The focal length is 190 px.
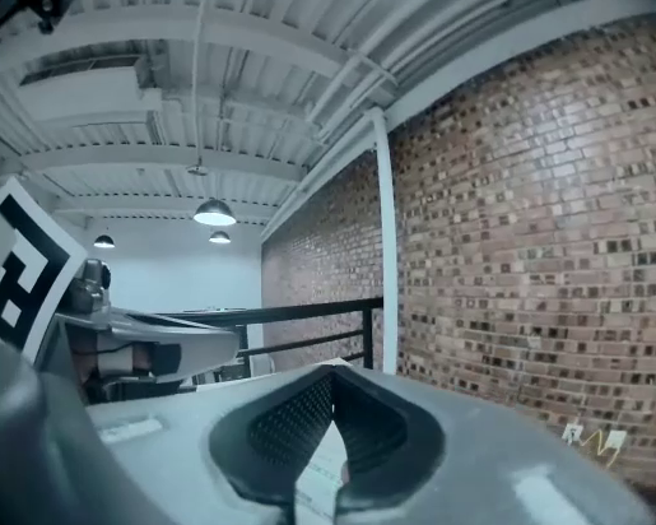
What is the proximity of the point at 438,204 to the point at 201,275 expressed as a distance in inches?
228.36

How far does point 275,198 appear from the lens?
422.2 cm

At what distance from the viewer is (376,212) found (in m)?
1.615

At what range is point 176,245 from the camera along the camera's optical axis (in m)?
4.618

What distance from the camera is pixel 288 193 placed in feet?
13.146

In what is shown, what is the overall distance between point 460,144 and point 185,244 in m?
6.125

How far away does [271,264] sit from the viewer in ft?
15.650

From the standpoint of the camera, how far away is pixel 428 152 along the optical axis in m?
1.151

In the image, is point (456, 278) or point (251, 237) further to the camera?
point (251, 237)

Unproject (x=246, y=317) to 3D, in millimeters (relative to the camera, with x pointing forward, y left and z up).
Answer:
(965, 434, -292)

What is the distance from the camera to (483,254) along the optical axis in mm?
862

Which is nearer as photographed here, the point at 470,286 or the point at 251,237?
the point at 470,286

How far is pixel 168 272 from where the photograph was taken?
446.5cm

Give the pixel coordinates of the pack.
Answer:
(322, 470)

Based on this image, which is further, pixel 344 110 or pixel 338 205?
pixel 338 205

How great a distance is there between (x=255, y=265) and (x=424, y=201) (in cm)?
549.0

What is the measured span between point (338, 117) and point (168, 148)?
233.0 centimetres

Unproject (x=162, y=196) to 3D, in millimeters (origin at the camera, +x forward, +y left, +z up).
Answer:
(3383, 3592, 1446)
